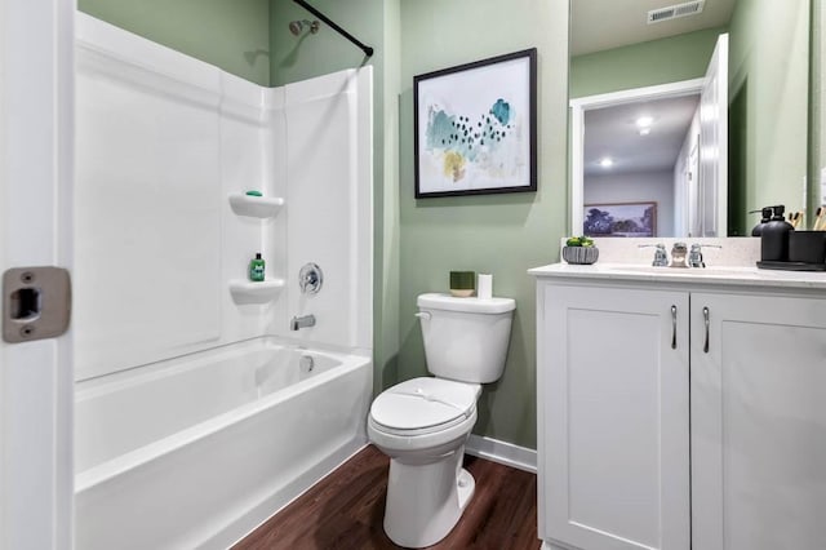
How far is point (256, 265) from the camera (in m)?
2.479
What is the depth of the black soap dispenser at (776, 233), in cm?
141.5
